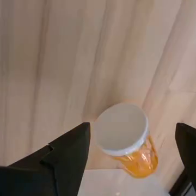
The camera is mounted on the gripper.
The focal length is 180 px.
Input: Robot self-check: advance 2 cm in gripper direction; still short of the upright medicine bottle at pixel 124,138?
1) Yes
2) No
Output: 2
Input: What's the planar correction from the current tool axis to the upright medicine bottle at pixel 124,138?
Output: 0.6 cm to the left, 1.3 cm down
